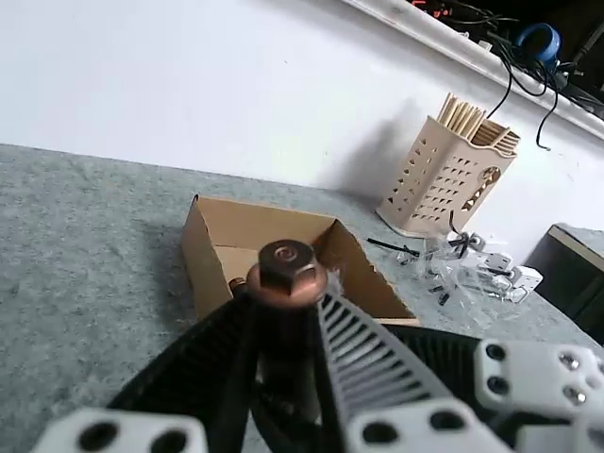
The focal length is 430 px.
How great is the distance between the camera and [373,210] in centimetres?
64.6

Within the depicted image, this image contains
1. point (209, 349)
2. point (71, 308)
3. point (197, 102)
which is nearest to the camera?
point (209, 349)

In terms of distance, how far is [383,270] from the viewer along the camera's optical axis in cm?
49.1

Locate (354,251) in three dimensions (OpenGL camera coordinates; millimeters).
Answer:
(50, -23, -404)

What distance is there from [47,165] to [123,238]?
0.386 ft

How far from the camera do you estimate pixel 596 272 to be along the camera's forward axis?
3.573 ft

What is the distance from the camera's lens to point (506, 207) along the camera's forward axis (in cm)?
93.4

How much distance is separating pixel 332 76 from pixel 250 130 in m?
0.124

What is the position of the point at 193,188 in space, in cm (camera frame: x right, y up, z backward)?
(-12.0, 4.3, -47.3)

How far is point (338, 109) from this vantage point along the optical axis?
56.7cm

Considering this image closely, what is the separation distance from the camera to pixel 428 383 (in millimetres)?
83

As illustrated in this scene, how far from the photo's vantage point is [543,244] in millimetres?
1157

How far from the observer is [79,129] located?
42.2 centimetres

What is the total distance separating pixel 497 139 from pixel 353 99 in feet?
0.670

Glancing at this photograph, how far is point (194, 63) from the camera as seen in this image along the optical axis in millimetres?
440

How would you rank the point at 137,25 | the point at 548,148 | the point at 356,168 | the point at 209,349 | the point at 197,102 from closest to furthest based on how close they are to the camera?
the point at 209,349 < the point at 137,25 < the point at 197,102 < the point at 356,168 < the point at 548,148

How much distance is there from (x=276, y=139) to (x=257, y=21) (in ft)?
0.470

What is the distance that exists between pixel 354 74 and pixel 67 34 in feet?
1.063

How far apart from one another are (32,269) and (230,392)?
25.9cm

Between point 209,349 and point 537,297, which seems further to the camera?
point 537,297

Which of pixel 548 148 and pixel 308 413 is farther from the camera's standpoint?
pixel 548 148

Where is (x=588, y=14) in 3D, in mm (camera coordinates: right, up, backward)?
(608, 451, -894)

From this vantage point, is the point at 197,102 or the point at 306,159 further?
the point at 306,159
